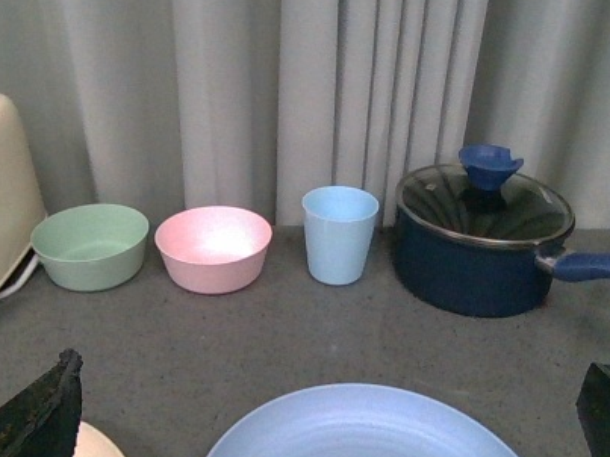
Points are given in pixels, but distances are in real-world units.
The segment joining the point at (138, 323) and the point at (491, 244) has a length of 32.4cm.
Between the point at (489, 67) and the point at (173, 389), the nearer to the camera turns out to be the point at (173, 389).
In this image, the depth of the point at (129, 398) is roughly 46.4cm.
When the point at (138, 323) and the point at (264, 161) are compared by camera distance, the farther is the point at (264, 161).
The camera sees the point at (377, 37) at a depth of 60.4cm.
